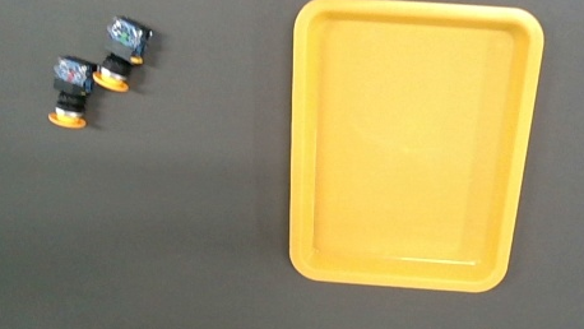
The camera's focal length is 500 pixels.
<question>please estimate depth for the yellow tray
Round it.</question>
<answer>The yellow tray sits about 0.56 metres away.</answer>
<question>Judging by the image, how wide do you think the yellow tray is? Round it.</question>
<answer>Around 0.26 metres across.</answer>
